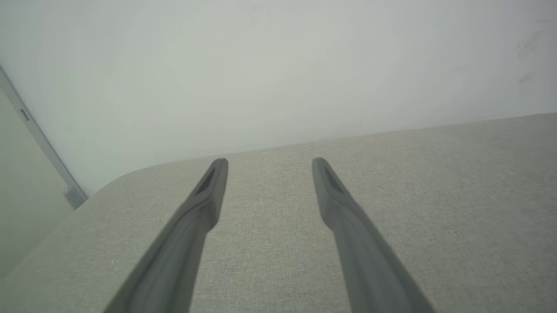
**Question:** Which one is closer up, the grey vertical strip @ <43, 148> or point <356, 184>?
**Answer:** point <356, 184>

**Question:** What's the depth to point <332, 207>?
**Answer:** 7.9 cm

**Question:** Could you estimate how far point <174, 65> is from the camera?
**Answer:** 55.4 cm

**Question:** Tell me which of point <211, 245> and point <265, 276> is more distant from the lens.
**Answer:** point <211, 245>

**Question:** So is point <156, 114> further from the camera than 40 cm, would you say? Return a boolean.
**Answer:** true

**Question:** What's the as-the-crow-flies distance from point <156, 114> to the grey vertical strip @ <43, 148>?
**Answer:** 41.6 cm

